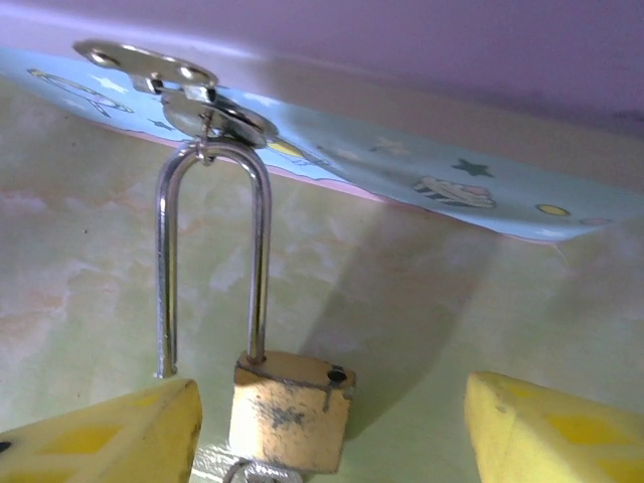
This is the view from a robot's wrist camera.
Find the hasp and give the pixel. Write 'none' for anything that's not in the picture.
(191,96)

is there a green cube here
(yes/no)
no

Give a pixel on the padlock, and its distance along the optical axis in inches. Write 'none' for anything that's not in the picture.
(292,411), 3.7 inches

Estimate how far from the lens point (611,313) is. Measure in inches.
about 3.9 inches

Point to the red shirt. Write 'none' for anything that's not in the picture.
none

